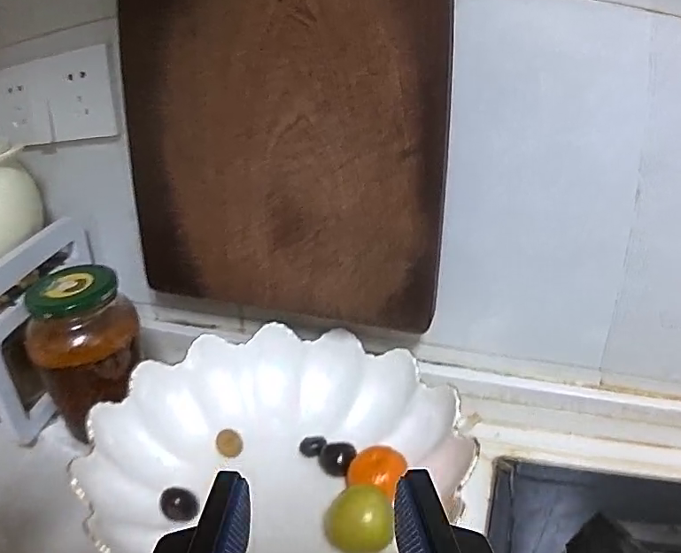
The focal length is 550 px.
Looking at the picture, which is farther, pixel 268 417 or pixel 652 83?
pixel 268 417

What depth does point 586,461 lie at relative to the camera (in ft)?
1.354

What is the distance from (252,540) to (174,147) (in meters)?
0.312

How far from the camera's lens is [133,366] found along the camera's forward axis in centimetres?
42.7

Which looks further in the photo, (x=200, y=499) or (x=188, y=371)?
(x=188, y=371)

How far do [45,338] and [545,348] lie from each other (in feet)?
1.351

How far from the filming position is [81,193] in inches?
20.23

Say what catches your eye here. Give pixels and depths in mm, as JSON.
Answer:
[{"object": "white scalloped dish", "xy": [135, 428], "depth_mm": 402}]

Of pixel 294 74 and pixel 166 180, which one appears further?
pixel 166 180

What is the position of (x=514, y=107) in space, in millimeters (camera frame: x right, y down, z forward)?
(124, -123, 367)

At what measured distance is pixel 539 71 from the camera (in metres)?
0.349

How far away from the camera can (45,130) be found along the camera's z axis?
0.483 metres

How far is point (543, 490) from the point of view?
384 mm

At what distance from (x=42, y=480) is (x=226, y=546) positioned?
408mm

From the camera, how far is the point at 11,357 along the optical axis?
1.332 feet

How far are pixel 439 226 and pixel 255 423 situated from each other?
22.5cm

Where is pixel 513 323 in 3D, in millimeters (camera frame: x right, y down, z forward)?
(144, 37, 440)

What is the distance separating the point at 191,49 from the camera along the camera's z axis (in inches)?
15.26
